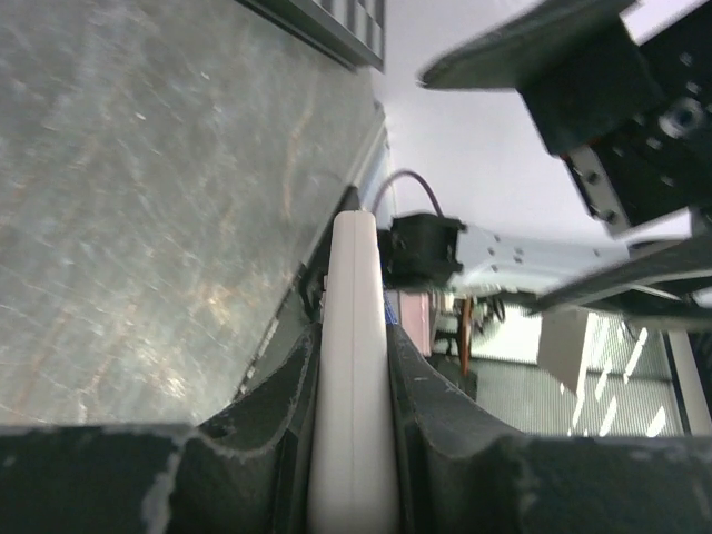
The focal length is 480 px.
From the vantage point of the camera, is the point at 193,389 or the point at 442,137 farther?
the point at 442,137

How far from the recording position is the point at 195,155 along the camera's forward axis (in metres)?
0.32

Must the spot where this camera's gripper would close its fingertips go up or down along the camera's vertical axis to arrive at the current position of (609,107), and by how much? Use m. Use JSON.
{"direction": "up", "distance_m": 0.088}

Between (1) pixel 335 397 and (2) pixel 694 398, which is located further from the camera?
(2) pixel 694 398

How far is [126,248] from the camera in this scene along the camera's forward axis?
10.56 inches

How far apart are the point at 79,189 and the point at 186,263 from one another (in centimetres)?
9.5

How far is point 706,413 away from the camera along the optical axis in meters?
4.01

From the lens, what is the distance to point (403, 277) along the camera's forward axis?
1.731 feet

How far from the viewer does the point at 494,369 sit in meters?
4.33

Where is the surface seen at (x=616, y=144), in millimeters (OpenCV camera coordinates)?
(119, -56, 217)

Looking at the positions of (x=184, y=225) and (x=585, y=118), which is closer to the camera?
(x=585, y=118)

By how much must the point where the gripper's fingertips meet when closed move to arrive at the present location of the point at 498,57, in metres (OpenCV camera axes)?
(0.053, -0.097, 0.028)

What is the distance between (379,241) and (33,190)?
38.2 centimetres

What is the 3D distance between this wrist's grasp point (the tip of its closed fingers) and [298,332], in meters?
0.37

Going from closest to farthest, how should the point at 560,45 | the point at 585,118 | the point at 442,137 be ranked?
the point at 560,45 < the point at 585,118 < the point at 442,137

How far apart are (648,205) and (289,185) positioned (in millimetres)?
322

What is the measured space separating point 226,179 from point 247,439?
0.32 metres

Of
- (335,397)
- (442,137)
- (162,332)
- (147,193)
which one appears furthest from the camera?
(442,137)

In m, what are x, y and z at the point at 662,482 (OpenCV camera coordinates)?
(0.020, 0.014, 0.031)

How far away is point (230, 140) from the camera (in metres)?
0.36

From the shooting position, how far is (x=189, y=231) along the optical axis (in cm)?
32.2

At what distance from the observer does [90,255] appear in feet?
0.80

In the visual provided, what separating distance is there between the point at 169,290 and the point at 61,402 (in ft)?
0.30

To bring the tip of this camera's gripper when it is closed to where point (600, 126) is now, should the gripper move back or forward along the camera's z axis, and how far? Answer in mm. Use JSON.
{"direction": "forward", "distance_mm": 58}

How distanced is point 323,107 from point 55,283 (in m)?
0.37

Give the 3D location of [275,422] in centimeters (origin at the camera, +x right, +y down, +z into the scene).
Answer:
(-1.3, 2.4, 7.5)

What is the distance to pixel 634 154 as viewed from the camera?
0.700 feet
